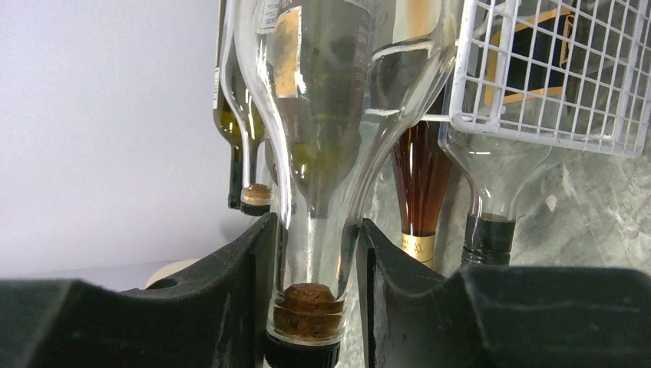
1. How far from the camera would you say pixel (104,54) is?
0.456 m.
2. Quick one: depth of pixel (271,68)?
0.105 m.
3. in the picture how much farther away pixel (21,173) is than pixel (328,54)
0.491 m.
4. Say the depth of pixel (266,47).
0.104 m.
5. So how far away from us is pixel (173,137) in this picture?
0.609 m.
